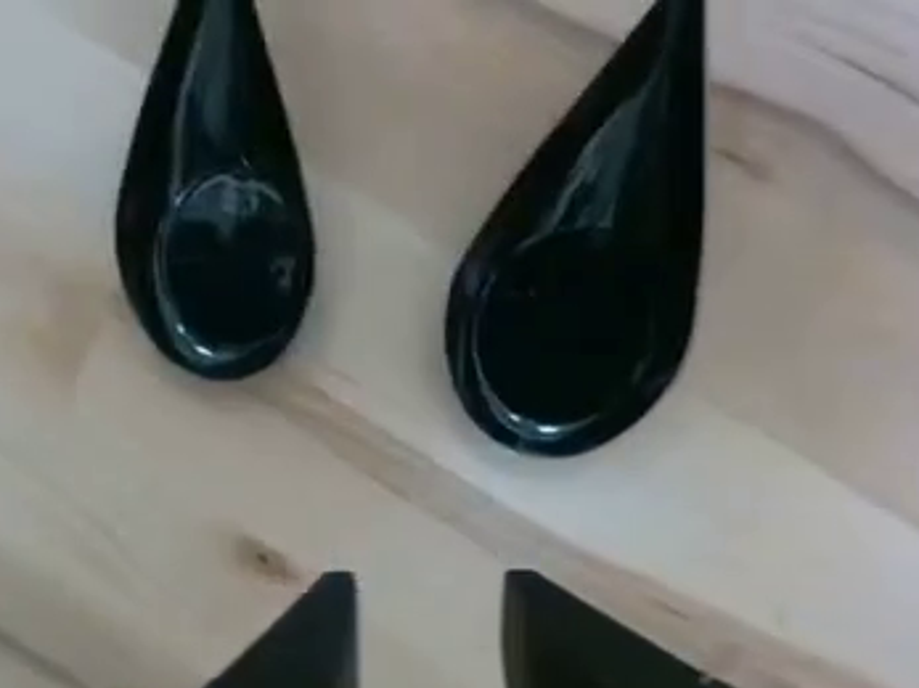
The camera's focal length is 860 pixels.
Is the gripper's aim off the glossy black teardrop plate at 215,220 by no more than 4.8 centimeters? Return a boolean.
false
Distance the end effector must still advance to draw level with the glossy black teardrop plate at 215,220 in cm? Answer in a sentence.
The axial distance from the jaws to the glossy black teardrop plate at 215,220 is 10.5 centimeters.
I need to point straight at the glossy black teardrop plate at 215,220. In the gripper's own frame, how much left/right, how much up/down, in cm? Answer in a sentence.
To center the glossy black teardrop plate at 215,220 on the tool axis, the gripper moves 4.4 centimeters left and 4.0 centimeters up.
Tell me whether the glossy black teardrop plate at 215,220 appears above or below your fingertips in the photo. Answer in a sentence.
In the photo, the glossy black teardrop plate at 215,220 is above the fingertips.
